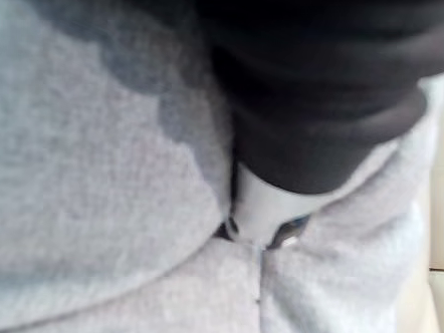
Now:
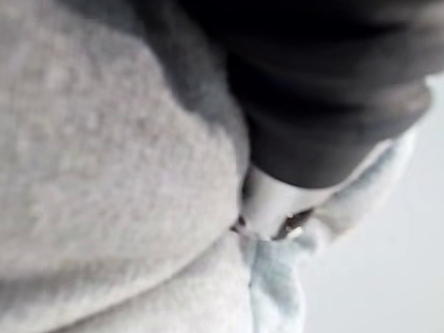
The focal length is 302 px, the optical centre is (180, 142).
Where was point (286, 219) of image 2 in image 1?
on the gripper
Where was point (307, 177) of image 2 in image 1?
on the gripper
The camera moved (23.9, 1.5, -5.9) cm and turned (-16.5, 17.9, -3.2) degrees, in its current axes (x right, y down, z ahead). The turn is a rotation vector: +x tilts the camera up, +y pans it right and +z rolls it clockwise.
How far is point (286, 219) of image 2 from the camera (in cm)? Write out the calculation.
Match in image 1: it moves with the camera, so can't triangulate
Depth by eye ≈ 8.3 cm
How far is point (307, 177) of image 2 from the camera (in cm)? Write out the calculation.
Match in image 1: it moves with the camera, so can't triangulate
Depth by eye ≈ 6.7 cm
